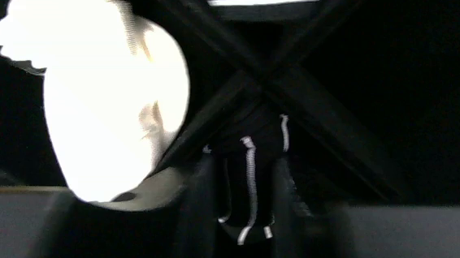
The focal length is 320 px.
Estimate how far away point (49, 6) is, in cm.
10.2
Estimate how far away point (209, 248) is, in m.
0.11
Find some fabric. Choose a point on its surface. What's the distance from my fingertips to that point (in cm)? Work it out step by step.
Where the fingertips would meet: at (246, 139), depth ≈ 14.9 cm
Fabric: at (115, 116), depth ≈ 11.4 cm
Ahead = object depth − fingertip depth = 11.4 − 14.9 = -3.5 cm
Right of the fingertips ≈ -4.6 cm
Down from the fingertips ≈ -1.2 cm
Total distance = √(ahead² + right² + down²) = √((-3.5)² + (-4.6)² + (-1.2)²) = 5.9 cm
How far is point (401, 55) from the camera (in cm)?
13.6
